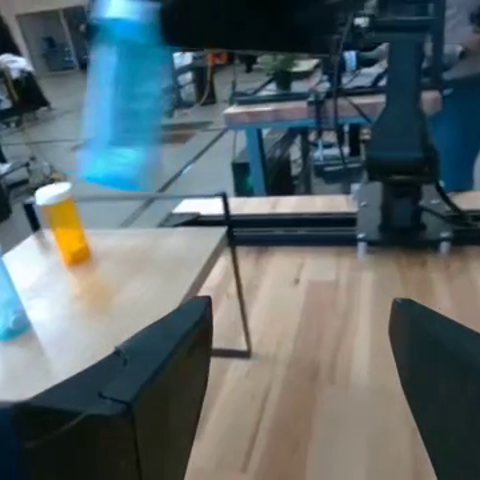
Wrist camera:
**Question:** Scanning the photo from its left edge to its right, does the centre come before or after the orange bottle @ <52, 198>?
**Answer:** After

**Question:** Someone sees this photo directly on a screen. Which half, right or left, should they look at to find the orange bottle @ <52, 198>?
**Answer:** Left

